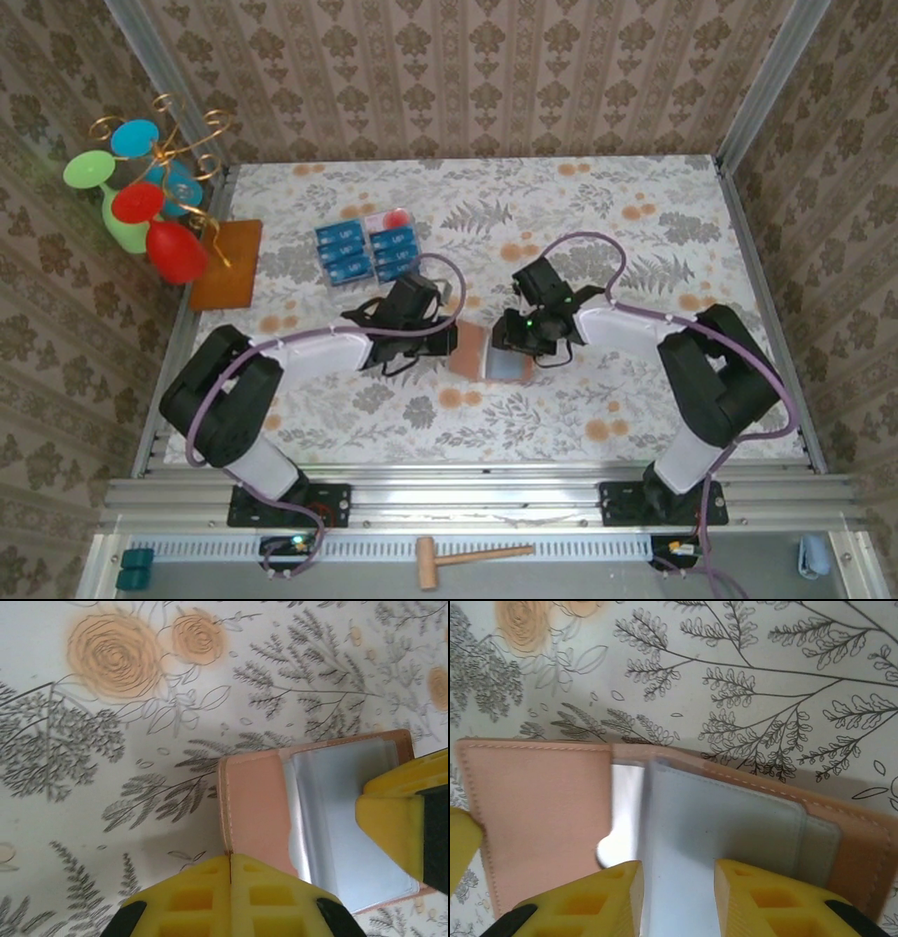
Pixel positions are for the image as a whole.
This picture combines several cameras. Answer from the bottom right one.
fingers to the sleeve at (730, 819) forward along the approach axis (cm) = 0.7
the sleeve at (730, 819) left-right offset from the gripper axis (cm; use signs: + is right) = 1.7
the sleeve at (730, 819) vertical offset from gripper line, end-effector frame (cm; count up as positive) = 1.7
